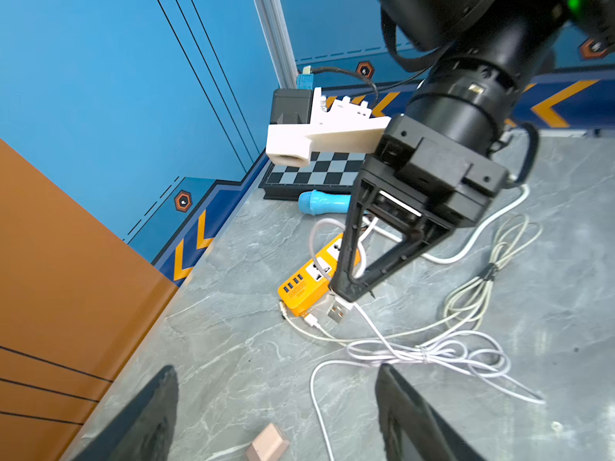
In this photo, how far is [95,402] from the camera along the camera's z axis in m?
0.457

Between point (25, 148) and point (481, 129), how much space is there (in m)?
0.501

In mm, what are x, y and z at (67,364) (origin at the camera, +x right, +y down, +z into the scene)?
(-403, 211, 402)

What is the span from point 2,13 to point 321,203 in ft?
1.673

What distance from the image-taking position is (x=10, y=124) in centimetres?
29.8

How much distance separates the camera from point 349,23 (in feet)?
2.004

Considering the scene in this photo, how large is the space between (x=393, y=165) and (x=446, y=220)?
43mm

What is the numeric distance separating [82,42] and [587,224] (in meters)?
0.777

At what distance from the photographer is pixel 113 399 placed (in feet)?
1.436

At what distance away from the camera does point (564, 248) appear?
42.2cm

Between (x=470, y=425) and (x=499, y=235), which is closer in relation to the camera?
(x=470, y=425)

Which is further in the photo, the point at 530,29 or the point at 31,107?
the point at 31,107

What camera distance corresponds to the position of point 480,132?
16.4 centimetres

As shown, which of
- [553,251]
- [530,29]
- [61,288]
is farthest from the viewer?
[553,251]

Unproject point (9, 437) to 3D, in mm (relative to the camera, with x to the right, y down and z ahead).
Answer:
(-446, 291, 350)

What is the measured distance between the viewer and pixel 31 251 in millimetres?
336

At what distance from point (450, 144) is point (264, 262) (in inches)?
17.17

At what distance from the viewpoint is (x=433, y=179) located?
0.147 metres

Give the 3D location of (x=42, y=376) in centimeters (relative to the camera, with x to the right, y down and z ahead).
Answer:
(-41.7, 21.6, 37.4)

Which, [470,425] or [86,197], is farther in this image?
[86,197]

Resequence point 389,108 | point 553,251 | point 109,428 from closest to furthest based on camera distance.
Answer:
point 109,428, point 553,251, point 389,108

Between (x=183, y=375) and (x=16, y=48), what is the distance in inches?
19.39

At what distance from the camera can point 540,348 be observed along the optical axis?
357 mm
